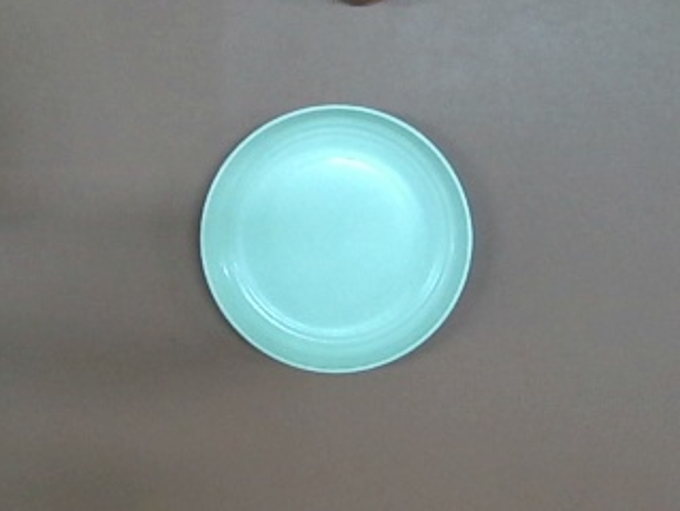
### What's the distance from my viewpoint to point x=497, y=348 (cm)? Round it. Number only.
64

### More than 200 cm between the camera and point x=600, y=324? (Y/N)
N

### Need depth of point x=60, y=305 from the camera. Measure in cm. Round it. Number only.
63

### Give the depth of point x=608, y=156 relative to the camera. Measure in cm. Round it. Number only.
61

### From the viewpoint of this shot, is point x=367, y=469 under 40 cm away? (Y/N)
N

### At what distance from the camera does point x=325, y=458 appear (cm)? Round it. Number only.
66

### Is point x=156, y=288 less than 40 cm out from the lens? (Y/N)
N

